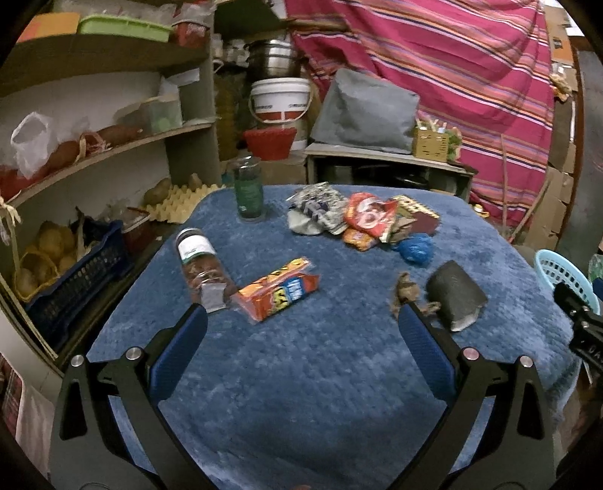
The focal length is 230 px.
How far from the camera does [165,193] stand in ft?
2.57

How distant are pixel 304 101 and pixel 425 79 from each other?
705 millimetres

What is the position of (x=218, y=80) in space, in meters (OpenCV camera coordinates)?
(-0.372, -0.709, 0.810)

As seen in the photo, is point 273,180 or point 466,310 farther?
point 273,180

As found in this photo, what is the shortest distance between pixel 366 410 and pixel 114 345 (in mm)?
291

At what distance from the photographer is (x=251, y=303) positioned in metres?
0.24

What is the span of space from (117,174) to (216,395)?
0.82m

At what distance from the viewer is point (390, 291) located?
0.29 m

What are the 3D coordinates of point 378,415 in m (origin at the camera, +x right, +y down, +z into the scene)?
(0.067, 0.153, 0.153)

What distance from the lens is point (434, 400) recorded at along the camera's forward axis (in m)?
0.15

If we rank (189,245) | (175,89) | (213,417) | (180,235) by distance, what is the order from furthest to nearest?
(175,89) → (180,235) → (189,245) → (213,417)

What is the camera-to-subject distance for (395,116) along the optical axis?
2.735 ft

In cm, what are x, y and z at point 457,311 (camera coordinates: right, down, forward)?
(17.0, 7.7, 20.4)

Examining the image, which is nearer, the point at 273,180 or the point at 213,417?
the point at 213,417

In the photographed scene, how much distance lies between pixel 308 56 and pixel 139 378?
1.44 meters

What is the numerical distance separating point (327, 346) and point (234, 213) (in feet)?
1.22

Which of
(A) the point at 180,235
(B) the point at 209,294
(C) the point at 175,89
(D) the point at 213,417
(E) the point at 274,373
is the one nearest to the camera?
(D) the point at 213,417

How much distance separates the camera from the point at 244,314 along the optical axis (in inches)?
10.32

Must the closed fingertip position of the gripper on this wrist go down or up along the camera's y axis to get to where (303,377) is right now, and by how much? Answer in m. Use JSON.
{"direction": "down", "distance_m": 0.094}

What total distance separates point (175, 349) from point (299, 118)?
1140mm

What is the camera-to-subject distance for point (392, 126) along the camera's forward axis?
2.818ft

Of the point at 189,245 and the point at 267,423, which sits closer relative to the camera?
the point at 267,423

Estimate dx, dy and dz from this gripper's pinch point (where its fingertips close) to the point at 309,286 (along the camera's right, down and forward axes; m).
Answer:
(0.010, 0.023, 0.160)

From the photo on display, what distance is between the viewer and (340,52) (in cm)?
93.2

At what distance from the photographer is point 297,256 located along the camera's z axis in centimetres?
36.9

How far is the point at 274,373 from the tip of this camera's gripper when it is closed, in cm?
11.7

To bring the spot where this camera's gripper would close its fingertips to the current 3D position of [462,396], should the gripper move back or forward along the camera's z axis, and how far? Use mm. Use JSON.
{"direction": "back", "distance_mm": 87}
